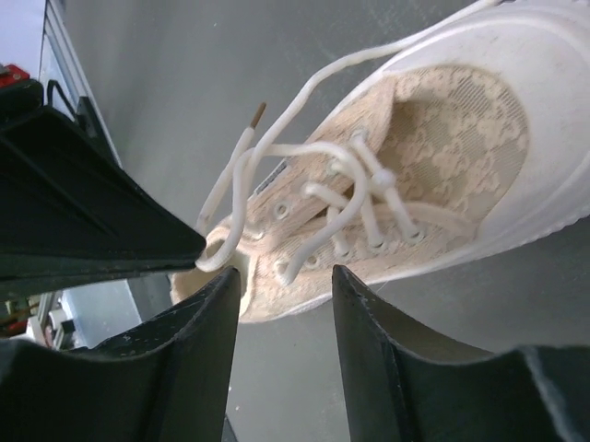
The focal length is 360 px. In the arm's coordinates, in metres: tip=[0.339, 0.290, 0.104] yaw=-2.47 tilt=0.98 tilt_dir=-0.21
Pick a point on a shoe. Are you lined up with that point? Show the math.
Shoe: at (452, 161)
Going straight down, the gripper lands at: (297, 269)
Error right in the picture ≈ 0.047 m
Error up in the picture ≈ 0.046 m
Picture right, in the arm's axes = (cos(yaw), sin(yaw)) = (cos(-2.47), sin(-2.47)) = (-0.783, -0.622)
Picture up, in the arm's axes = (-sin(yaw), cos(yaw)) = (0.622, -0.783)
Move = error right × picture right + error up × picture up = 0.047 × (-0.783, -0.622) + 0.046 × (0.622, -0.783) = (-0.008, -0.065) m
Goal = tip + move = (0.339, 0.290) + (-0.008, -0.065) = (0.331, 0.225) m
Distance to move = √((-0.008)² + (-0.065)²) = 0.065 m
Lined up (within 0.02 m)? 0.065 ≥ 0.02, so no
